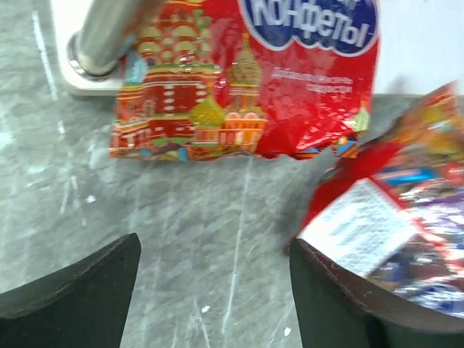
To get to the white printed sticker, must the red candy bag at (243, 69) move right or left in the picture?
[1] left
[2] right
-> [2]
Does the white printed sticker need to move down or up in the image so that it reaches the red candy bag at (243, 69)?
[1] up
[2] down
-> [1]
